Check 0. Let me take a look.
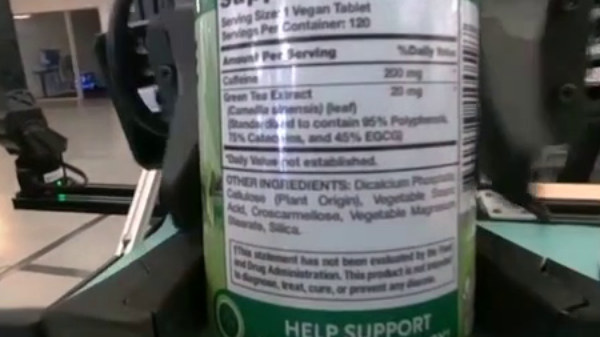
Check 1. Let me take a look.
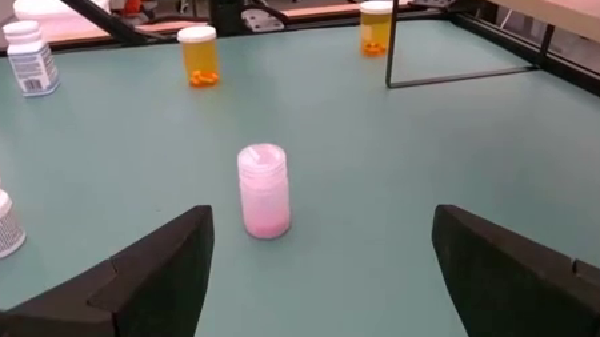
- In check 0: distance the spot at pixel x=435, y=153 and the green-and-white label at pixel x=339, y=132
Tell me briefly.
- Straight line: 1.6 cm.
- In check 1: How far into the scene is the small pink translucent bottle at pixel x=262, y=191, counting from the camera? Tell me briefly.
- The depth is 28.1 cm.
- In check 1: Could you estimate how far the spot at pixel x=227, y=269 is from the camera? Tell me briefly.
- Close to 28.1 cm.
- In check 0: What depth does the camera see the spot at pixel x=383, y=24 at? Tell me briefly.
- Maybe 6.2 cm.
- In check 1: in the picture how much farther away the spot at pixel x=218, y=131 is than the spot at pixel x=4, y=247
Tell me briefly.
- It's 14.4 cm farther away.
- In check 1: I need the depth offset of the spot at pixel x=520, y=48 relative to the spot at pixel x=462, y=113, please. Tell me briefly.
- About 12.6 cm further away.
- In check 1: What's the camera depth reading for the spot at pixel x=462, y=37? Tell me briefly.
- Estimated at 64.6 cm.
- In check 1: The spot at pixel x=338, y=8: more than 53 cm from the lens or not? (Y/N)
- Y.
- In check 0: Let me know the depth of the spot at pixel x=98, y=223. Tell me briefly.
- 266.4 cm.
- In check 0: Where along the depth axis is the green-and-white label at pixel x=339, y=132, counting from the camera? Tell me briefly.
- It's roughly 6.3 cm from the lens.
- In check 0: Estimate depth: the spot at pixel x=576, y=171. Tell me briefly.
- It's about 256.9 cm away.
